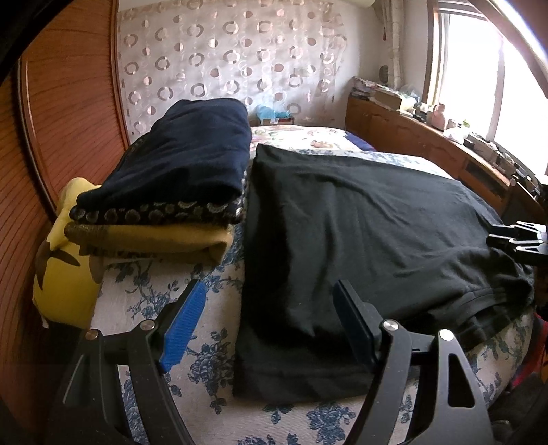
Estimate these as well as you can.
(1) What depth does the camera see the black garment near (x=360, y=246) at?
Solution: Roughly 186 mm.
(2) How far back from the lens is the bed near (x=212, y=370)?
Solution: Somewhere near 112 mm.
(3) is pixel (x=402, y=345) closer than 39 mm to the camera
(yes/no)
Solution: No
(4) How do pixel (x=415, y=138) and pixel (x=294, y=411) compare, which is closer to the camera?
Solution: Should be pixel (x=294, y=411).
